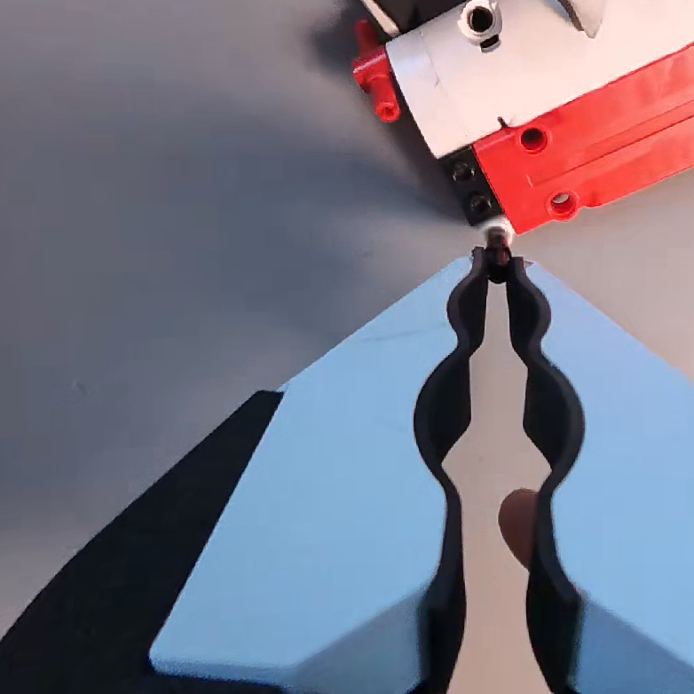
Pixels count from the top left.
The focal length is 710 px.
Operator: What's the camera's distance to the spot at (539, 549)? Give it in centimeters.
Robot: Estimated at 7.3 centimeters.
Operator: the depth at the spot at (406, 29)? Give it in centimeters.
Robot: Its depth is about 14.4 centimeters.
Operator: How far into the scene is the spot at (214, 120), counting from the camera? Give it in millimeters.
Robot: The depth is 173 millimeters.
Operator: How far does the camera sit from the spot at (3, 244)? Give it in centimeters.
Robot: 19.6 centimeters or so.
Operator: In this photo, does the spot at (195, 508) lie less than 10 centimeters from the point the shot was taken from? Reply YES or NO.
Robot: YES.
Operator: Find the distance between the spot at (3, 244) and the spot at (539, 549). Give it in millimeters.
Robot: About 165 millimeters, straight-line.
